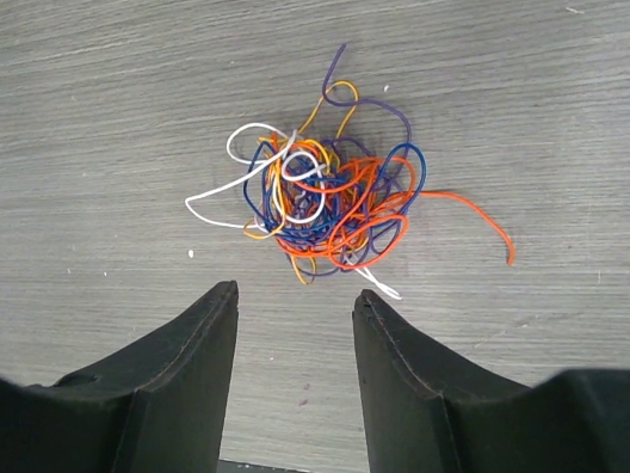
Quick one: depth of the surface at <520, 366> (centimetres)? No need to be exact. ~30 cm
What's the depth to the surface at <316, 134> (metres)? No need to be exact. ~0.28 m
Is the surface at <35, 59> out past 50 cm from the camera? No
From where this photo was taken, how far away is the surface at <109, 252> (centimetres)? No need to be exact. ~35 cm
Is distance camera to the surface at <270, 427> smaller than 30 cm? No
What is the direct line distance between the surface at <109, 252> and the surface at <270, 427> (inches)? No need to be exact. ~7 in
